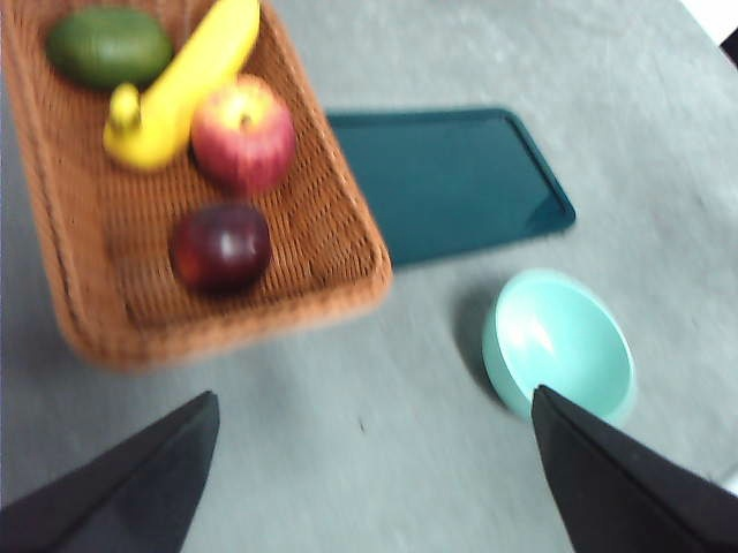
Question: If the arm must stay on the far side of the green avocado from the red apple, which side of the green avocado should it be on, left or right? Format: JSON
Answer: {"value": "left"}

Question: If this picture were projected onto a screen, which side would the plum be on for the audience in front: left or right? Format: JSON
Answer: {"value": "left"}

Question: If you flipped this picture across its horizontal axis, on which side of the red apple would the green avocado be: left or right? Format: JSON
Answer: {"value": "left"}

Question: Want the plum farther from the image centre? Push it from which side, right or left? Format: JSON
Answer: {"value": "right"}

